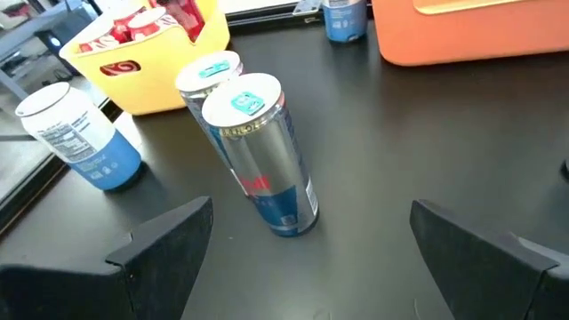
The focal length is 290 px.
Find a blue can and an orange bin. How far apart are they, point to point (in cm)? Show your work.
Blue can: pixel (80, 138), depth ≈ 30.2 cm
Orange bin: pixel (470, 32), depth ≈ 31.8 cm
Difference in the image plane ≈ 44.1 cm
Depth difference = 31.8 - 30.2 = 1.6 cm
Straight-line distance = √(difference in the image plane² + depth difference²) = √(44.1² + 1.6²) = 44.1 cm
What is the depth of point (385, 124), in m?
0.323
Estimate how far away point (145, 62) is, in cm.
37.5
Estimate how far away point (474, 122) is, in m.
0.295
